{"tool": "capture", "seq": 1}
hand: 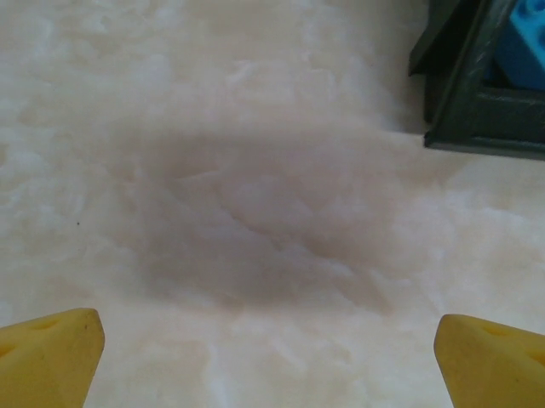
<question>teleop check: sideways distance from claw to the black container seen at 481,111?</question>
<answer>right by 8.6 cm</answer>
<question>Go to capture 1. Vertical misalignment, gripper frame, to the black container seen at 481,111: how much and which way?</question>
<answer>up by 4.7 cm</answer>
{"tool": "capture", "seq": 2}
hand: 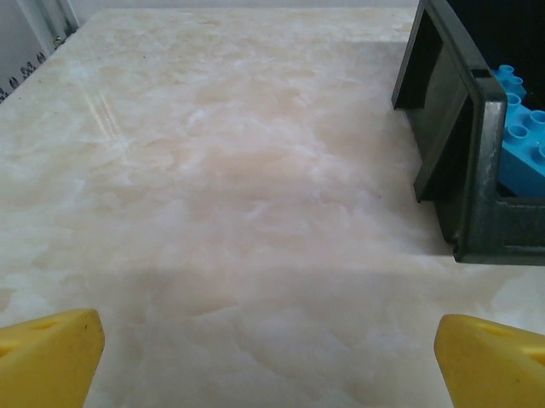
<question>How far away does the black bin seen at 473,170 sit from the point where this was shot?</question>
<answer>13.2 cm</answer>
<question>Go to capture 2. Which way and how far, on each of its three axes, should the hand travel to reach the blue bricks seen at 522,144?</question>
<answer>right by 12.1 cm, then up by 2.9 cm, then forward by 8.7 cm</answer>
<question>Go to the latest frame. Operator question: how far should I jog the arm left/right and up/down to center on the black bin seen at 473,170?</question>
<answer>right by 8.1 cm, then up by 2.7 cm</answer>
